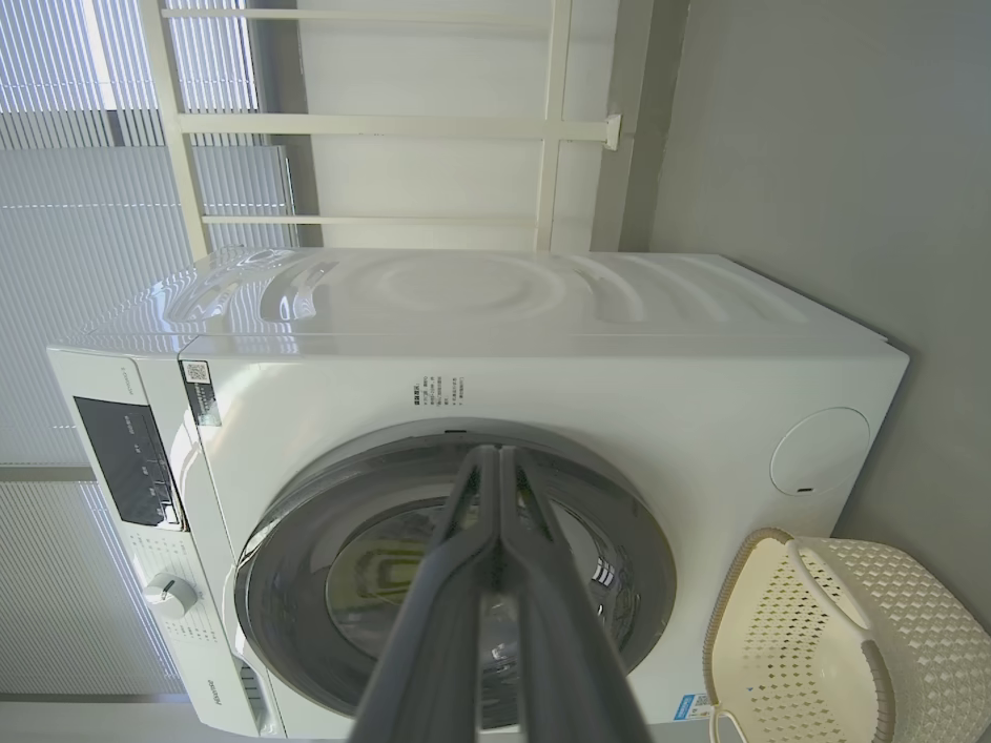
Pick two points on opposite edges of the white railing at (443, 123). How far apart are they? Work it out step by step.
True size ≈ 90.8 cm
Opposite edges: (163, 129), (619, 120)
Apparent size = sqrt((619 - 163)^2 + (129 - 120)^2) = 456 px
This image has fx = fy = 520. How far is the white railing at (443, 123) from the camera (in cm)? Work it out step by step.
Depth = focal length * true size / apparent size = 520 * 90.8 / 456 = 103.5 cm
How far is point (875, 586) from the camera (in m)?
0.43
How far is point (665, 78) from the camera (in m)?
0.93
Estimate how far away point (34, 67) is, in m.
1.09
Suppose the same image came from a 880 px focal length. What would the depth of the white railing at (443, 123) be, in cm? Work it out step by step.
Depth = focal length * true size / apparent size = 880 * 90.8 / 456 = 175.2 cm
